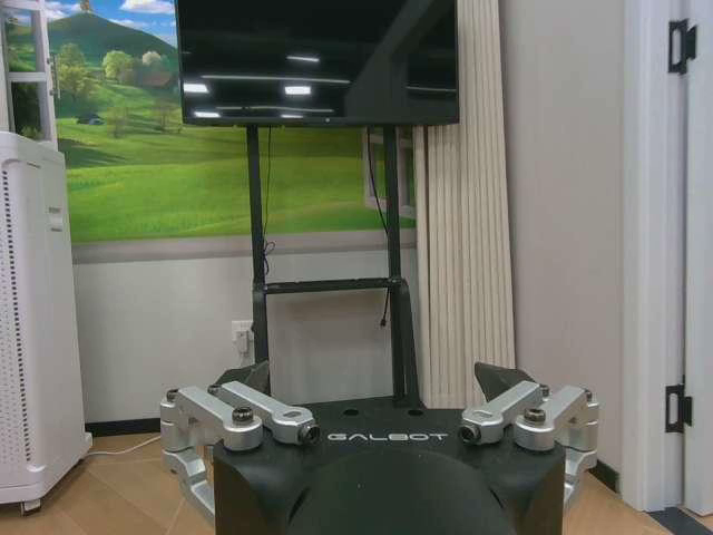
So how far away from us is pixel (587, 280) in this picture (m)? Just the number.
1.31

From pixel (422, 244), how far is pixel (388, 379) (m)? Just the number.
0.58

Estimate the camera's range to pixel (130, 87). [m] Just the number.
1.63

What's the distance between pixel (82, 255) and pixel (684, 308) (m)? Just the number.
1.96

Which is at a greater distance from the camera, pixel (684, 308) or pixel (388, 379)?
pixel (388, 379)

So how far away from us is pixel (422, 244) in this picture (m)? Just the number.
1.68

